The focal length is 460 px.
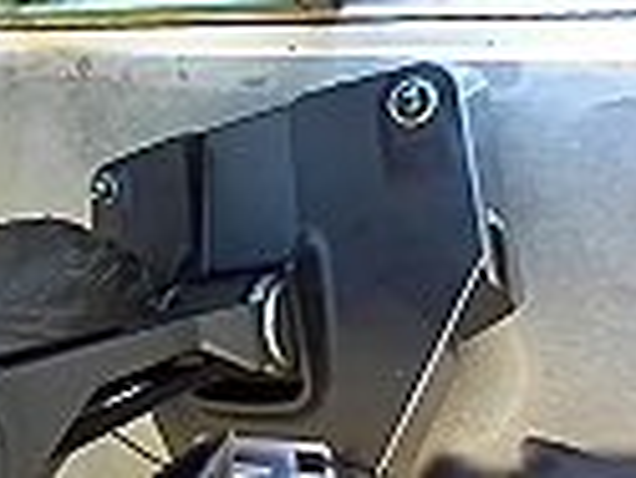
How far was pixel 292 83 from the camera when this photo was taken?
0.897m

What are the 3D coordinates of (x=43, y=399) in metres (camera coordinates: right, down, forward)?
(-0.157, 0.092, 0.261)

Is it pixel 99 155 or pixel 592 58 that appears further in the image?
pixel 99 155

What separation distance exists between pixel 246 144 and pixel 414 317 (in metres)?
0.355

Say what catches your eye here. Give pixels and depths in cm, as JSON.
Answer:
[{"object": "concrete floor", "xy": [628, 256], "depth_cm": 67.1}]

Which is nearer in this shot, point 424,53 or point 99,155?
point 424,53

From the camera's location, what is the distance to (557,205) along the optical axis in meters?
0.710

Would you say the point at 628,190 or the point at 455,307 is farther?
the point at 628,190

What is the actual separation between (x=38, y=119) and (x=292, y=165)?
1041 mm

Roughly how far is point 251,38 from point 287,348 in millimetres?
699

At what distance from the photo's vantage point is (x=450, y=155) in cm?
49.8

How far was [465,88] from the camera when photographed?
49.9cm

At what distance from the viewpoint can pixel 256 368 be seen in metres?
0.486

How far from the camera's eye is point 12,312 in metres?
0.385

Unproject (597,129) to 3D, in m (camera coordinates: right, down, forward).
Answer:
(0.409, -0.161, 0.677)

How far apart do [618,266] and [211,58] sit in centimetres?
86.5

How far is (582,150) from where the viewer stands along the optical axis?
687 mm

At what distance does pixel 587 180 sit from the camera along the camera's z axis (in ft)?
2.258
